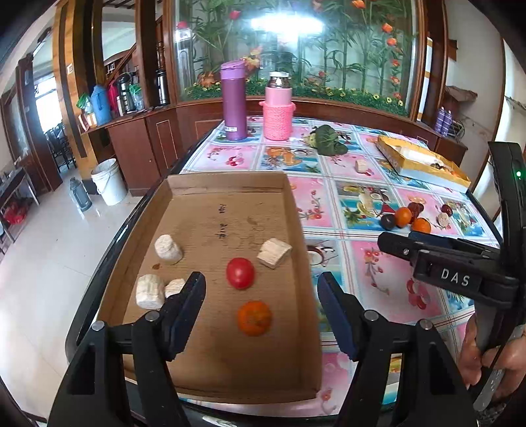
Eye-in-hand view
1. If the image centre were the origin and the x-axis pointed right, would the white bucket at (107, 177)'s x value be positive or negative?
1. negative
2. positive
1
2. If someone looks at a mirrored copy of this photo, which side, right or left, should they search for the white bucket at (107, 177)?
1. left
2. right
2
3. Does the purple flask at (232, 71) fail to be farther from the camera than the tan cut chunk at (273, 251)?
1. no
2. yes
1
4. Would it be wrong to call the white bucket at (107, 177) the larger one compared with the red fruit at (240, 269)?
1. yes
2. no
2
